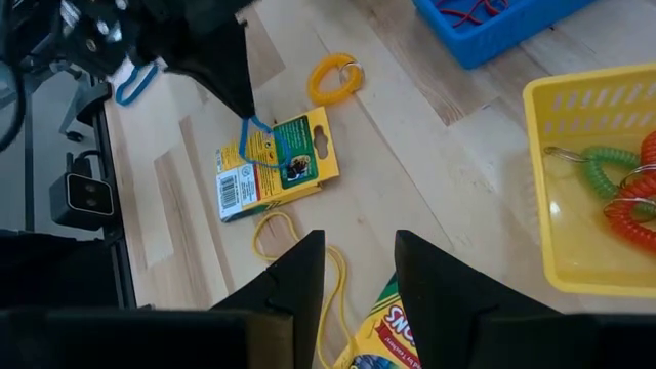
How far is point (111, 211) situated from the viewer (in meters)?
0.341

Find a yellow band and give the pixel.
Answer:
[292, 231]

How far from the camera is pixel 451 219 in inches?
9.15

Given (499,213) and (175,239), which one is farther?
(175,239)

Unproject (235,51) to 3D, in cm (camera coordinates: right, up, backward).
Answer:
(-7.5, 10.9, -26.7)

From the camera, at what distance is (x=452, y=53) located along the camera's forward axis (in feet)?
0.878

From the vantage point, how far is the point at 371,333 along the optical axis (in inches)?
8.52

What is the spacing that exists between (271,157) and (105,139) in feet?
0.832

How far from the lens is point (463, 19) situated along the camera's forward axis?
268 millimetres

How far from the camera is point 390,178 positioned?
25.8 cm

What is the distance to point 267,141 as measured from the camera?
0.971 feet

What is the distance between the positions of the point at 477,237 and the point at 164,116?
0.345 metres

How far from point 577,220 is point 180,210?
323 mm

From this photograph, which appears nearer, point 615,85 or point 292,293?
point 292,293

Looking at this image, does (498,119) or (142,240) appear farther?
(142,240)

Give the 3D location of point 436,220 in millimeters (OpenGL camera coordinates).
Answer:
(77, -25, -236)

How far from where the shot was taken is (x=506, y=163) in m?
0.230

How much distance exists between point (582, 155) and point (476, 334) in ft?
0.674
